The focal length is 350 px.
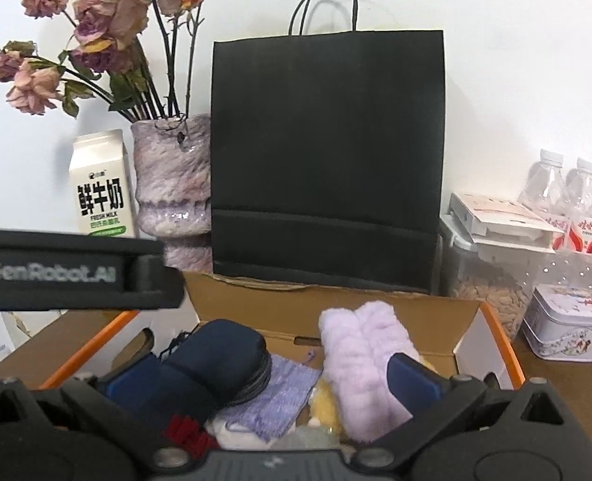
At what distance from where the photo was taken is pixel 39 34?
19.64 inches

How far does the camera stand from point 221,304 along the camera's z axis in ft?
1.225

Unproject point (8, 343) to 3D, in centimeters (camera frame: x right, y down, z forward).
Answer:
(-107.1, 36.0, 93.0)

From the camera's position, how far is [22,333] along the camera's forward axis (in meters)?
0.843

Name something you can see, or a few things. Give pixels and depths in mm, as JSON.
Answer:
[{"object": "fluffy lilac roll", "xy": [362, 355], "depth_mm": 200}, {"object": "food container", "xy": [493, 271], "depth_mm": 316}, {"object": "tin", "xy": [564, 324], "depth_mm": 294}, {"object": "lilac knitted cloth", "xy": [278, 400], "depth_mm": 259}, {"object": "dark navy pouch", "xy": [217, 355], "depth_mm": 258}]

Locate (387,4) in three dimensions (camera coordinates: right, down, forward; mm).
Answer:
(121, -309, 367)

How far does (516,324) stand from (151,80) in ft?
1.655

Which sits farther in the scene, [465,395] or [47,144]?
[47,144]

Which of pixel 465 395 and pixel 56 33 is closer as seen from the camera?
pixel 465 395

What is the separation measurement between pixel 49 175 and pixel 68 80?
372 mm

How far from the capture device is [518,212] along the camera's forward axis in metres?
0.326

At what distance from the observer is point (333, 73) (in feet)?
1.049

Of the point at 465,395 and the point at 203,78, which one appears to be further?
the point at 203,78

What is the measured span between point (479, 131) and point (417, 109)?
158 mm

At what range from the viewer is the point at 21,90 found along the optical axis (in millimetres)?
277

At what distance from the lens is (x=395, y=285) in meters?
0.356

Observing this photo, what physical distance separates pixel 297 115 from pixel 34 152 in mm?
632

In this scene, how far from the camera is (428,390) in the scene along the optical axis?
0.305 feet
